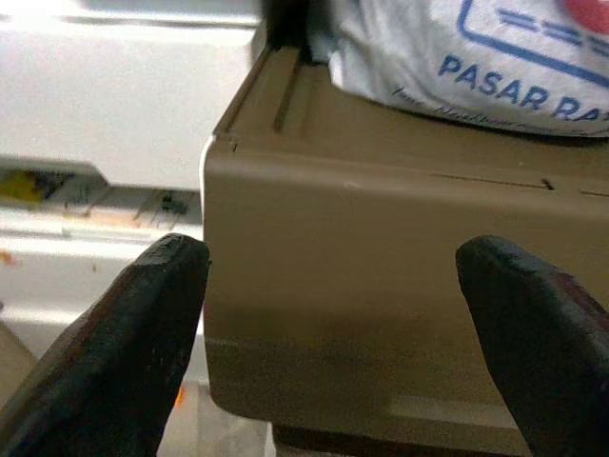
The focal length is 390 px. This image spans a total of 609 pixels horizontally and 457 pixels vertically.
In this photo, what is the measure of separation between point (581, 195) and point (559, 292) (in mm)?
171

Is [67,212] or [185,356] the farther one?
[67,212]

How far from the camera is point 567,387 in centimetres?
6.2

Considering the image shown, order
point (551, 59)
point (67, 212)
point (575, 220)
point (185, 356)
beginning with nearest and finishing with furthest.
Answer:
point (185, 356)
point (575, 220)
point (551, 59)
point (67, 212)

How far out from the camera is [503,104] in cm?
25.4

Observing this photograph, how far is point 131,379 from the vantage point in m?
0.061

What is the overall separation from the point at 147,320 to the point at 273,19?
0.995ft

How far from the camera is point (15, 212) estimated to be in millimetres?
495

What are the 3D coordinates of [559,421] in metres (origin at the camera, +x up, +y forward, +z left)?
(-0.033, 0.065, -0.044)

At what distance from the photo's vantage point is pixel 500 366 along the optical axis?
0.081 meters

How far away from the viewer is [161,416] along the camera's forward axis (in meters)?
0.072

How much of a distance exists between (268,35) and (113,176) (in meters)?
0.195

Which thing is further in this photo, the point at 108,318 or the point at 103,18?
the point at 103,18

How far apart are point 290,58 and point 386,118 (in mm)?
88

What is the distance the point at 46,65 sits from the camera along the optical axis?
0.959ft

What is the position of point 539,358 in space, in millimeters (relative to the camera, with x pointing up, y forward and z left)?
(-24, 69, -42)

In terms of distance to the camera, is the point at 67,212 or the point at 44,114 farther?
the point at 67,212

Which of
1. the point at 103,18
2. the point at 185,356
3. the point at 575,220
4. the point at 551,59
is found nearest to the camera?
the point at 185,356

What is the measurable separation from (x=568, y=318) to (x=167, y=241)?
0.082 metres

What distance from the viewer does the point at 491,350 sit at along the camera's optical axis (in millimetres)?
85

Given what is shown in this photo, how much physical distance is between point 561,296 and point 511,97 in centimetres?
22.5

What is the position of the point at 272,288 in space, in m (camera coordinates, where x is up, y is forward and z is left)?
(-0.035, 0.214, 0.018)

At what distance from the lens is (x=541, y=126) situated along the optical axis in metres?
0.262
